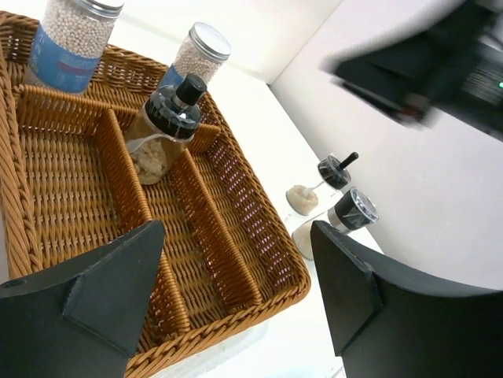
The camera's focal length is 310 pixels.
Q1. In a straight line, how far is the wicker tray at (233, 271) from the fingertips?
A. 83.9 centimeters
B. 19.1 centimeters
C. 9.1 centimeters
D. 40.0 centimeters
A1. B

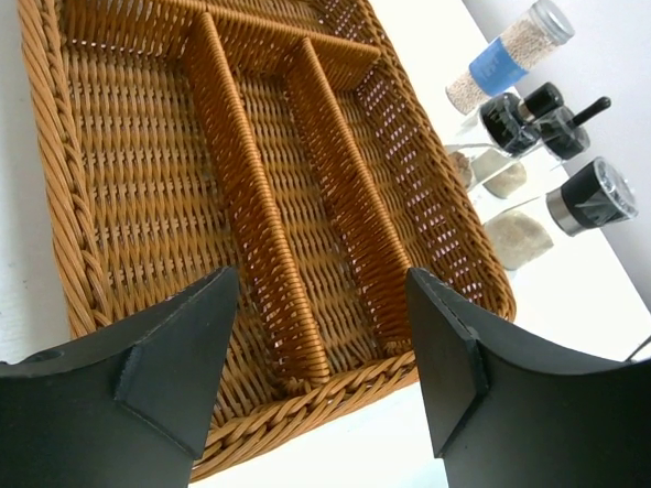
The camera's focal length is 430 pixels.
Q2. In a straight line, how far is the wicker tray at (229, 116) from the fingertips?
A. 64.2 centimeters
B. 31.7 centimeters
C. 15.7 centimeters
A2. C

